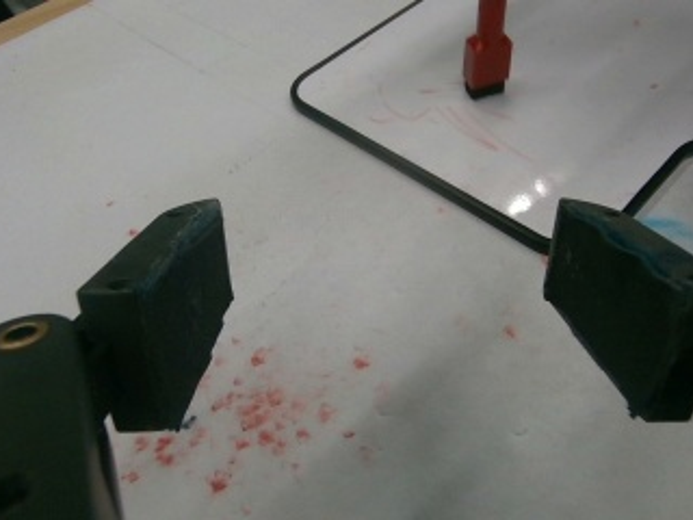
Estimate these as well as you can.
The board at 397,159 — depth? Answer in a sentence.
Seen from the camera, the board at 397,159 lies at a depth of 18.5 centimeters.
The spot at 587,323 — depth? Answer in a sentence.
Seen from the camera, the spot at 587,323 lies at a depth of 9.4 centimeters.
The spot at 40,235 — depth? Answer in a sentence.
Seen from the camera, the spot at 40,235 lies at a depth of 19.8 centimeters.
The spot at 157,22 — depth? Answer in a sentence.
Seen from the camera, the spot at 157,22 lies at a depth of 30.1 centimeters.
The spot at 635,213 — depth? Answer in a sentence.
Seen from the camera, the spot at 635,213 lies at a depth of 15.4 centimeters.
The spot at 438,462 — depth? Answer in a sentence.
Seen from the camera, the spot at 438,462 lies at a depth of 12.1 centimeters.
